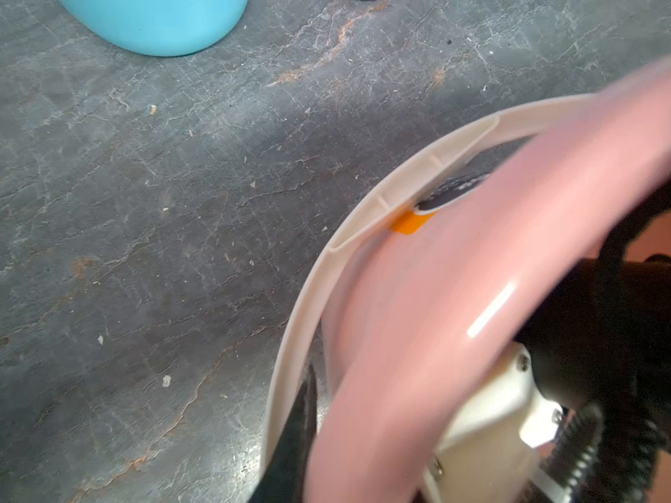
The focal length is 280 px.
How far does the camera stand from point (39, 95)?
0.243 m

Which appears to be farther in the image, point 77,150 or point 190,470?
point 77,150

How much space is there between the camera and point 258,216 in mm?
254

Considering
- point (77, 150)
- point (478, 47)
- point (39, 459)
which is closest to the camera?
point (39, 459)

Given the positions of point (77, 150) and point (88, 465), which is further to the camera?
point (77, 150)

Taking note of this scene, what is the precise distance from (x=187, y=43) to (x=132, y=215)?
0.152 metres

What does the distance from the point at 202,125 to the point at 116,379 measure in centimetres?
21.2

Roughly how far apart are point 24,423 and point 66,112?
23.6 centimetres

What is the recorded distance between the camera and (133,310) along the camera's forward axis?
228mm

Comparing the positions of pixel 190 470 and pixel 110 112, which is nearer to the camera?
pixel 190 470

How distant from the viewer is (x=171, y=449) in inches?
8.60

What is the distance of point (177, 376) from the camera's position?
0.226 metres

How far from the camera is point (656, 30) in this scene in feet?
1.223

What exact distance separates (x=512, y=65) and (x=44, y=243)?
0.495 meters

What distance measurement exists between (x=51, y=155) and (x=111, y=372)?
0.585ft

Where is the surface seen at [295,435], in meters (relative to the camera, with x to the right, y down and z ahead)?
(-0.010, 0.043, 0.071)

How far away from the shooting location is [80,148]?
0.791ft

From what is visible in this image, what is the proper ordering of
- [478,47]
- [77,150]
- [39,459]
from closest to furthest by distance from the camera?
[39,459] → [77,150] → [478,47]

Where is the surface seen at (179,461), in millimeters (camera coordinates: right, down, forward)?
(-119, 151, 218)

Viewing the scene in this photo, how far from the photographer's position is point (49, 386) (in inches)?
8.39

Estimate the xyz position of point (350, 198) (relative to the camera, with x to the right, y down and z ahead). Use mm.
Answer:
(15, -48, 269)

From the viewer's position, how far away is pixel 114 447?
213 millimetres

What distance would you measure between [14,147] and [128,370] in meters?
0.201
